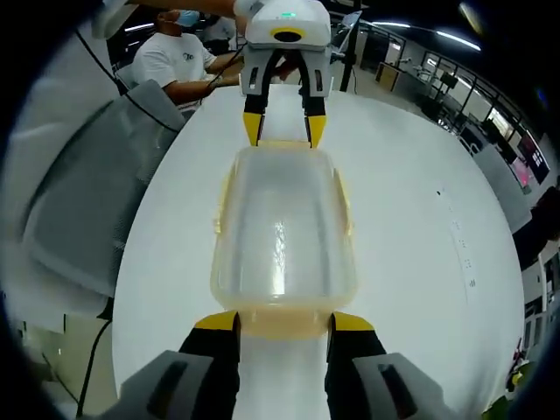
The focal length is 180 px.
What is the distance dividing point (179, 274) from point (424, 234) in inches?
14.67

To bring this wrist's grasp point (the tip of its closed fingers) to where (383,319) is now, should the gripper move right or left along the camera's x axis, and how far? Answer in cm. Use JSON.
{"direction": "right", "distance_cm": 11.4}

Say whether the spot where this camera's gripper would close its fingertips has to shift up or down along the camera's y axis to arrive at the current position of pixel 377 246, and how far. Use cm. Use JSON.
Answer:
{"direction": "up", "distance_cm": 2.3}

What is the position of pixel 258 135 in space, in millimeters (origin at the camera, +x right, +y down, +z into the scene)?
(-27, -104, 199)

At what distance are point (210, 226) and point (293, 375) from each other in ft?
0.69

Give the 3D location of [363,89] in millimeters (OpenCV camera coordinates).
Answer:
(1666, -2699, 2723)

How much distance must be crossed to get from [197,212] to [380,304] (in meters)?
0.27

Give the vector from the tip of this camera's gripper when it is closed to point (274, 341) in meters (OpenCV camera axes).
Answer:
(-0.018, 0.070, 0.039)

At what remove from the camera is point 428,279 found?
0.20 m

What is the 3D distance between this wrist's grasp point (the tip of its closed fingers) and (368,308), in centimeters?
12.0

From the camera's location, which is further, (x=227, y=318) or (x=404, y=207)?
(x=404, y=207)

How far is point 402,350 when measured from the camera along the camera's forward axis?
155 millimetres

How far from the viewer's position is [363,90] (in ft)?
8.83

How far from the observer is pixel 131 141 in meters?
0.25

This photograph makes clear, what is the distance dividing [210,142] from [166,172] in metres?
0.11

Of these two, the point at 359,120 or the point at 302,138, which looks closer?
the point at 302,138

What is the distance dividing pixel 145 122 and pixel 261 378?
0.49m

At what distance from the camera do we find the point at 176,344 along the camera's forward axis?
0.15m

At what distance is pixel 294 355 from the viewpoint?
0.523 feet

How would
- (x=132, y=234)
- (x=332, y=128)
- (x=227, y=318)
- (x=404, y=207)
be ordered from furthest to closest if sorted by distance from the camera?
1. (x=332, y=128)
2. (x=404, y=207)
3. (x=132, y=234)
4. (x=227, y=318)

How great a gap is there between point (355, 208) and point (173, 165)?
0.32 metres

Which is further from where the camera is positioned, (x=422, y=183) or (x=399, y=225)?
(x=422, y=183)

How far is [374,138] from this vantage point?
14.52 inches

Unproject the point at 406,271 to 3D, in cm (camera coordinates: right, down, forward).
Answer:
(17.6, 6.8, 21.0)

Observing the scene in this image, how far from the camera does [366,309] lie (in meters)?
0.19

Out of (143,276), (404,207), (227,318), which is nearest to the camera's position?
(227,318)

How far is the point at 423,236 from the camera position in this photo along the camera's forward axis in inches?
9.42
